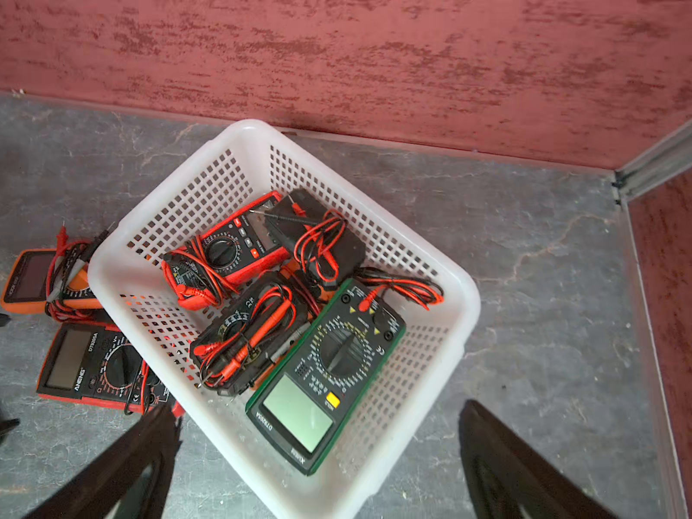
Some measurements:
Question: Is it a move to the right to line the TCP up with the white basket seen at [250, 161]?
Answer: Nope

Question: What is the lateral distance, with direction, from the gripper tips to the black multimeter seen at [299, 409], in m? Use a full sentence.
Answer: To be in line with the black multimeter seen at [299, 409], the fingertips should slide 0.015m to the left.

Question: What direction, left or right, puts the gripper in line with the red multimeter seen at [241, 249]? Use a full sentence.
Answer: From the hand's current position, the red multimeter seen at [241, 249] is to the left.

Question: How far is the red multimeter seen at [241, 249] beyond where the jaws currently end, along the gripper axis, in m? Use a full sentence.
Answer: In the pointing direction, the distance still to close between the jaws and the red multimeter seen at [241, 249] is 0.263m.

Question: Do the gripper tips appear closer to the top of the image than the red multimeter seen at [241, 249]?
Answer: Nope.

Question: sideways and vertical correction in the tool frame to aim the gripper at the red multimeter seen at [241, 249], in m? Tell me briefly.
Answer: The gripper should go 0.091m to the left and 0.068m down.

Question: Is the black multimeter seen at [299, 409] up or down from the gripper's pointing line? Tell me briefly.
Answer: Go down.

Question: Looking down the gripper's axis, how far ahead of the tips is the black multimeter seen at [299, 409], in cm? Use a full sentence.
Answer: For the fingertips to be even with the black multimeter seen at [299, 409], the arm must advance 12.8cm.

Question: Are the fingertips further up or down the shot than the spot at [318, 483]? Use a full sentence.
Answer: The fingertips are further up in the shot.

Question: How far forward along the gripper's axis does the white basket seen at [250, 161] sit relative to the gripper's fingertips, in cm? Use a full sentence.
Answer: The white basket seen at [250, 161] lies ahead of the gripper tips, along the gripper axis, by 34.5cm.

